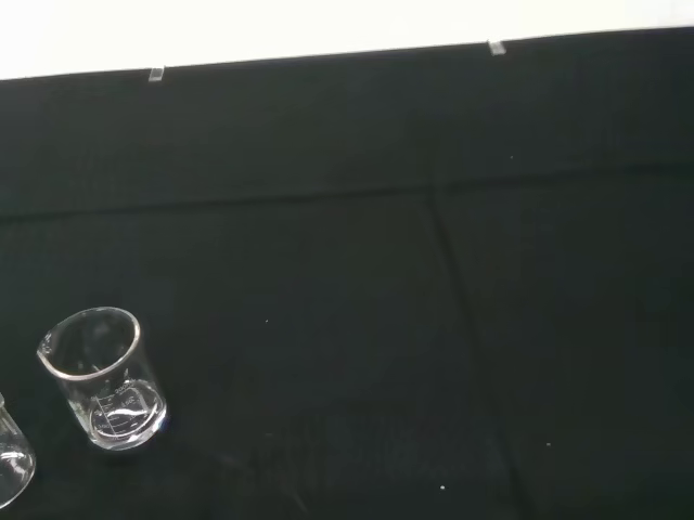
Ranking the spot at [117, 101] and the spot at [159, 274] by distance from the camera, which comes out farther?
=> The spot at [117, 101]
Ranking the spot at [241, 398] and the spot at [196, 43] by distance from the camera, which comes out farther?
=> The spot at [196, 43]
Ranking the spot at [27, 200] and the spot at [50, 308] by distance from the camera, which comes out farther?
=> The spot at [27, 200]
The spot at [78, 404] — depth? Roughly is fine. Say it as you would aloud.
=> Forty-seven centimetres
